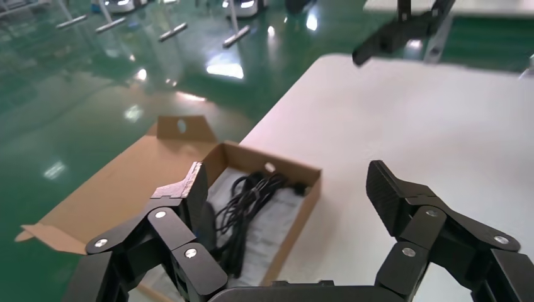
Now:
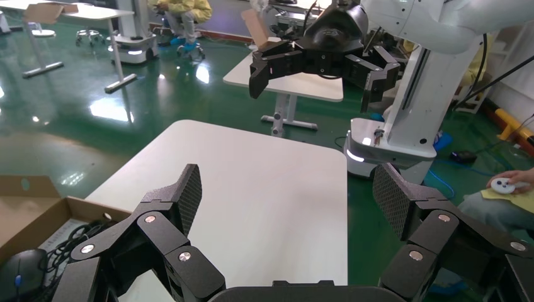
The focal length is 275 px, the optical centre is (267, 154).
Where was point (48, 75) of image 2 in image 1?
[177, 37]
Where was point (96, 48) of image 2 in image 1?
[211, 6]
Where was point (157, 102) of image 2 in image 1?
[268, 55]
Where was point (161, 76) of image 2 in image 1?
[271, 27]
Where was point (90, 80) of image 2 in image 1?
[209, 38]
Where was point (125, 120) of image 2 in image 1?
[240, 76]
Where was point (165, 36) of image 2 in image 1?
out of view
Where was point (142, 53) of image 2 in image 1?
[253, 4]
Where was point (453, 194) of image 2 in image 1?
out of view
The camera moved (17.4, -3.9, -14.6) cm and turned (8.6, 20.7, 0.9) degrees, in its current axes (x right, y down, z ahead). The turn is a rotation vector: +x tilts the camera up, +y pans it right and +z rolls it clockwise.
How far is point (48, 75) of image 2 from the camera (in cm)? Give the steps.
Match in image 1: (177, 37)
Lens distortion: small
Without the rotation = (177, 37) rotated by (-8.6, -20.7, -0.9) degrees = (54, 67)
Parallax in y = 67 − 75 = -8 px, too small to triangulate
Depth ≈ 300.9 cm
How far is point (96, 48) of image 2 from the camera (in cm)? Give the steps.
Match in image 1: (211, 6)
Lens distortion: small
Without the rotation = (211, 6) rotated by (-8.6, -20.7, -0.9) degrees = (100, 40)
Parallax in y = 40 − 48 = -8 px, too small to triangulate
Depth ≈ 395.4 cm
